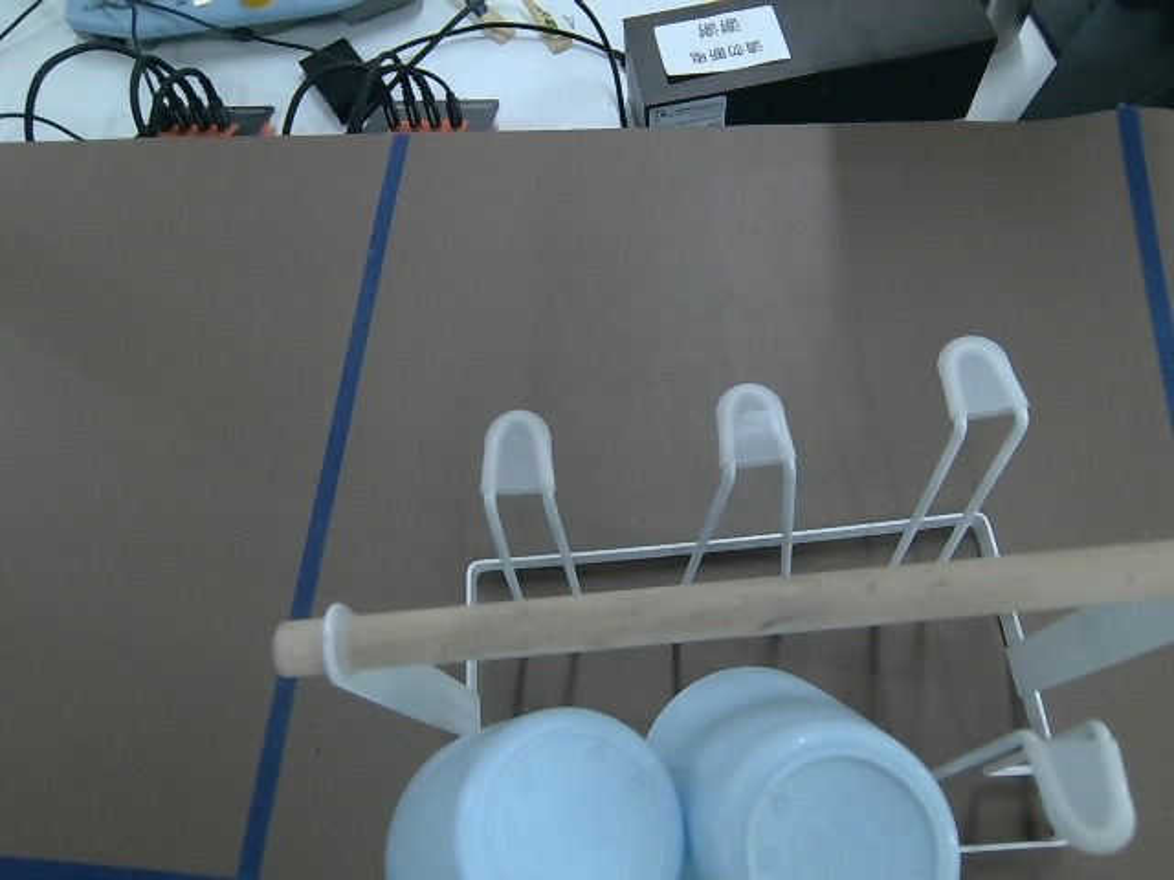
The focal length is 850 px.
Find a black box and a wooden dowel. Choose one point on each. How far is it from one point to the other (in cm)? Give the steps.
Black box: at (870, 59), depth ~ 53.1 cm
Wooden dowel: at (1094, 576), depth ~ 19.4 cm
Difference across the image ~ 27.6 cm
Depth difference = 53.1 - 19.4 = 33.7 cm
Straight-line distance = sqrt(difference across the image**2 + depth difference**2) = sqrt(27.6**2 + 33.7**2) = 43.6 cm
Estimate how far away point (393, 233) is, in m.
0.471
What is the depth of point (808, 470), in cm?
39.3
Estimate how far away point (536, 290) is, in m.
0.447
